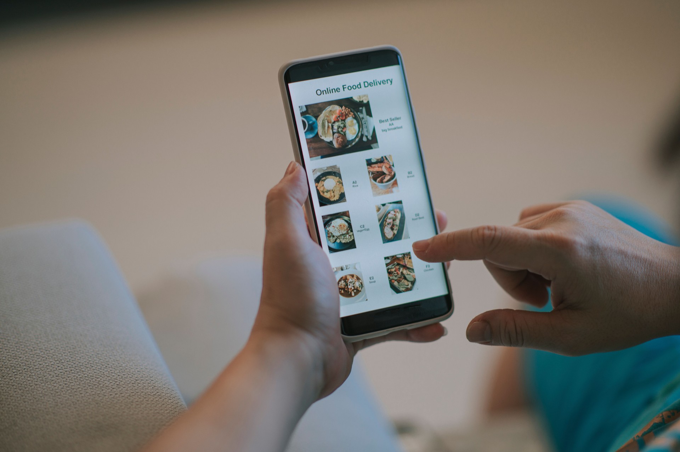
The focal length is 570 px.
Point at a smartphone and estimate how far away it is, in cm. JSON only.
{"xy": [366, 187], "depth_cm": 30.6}
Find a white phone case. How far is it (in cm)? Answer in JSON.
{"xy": [299, 160], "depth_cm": 29.9}
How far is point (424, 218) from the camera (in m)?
0.31
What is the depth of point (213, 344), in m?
0.36
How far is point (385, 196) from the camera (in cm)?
30.7
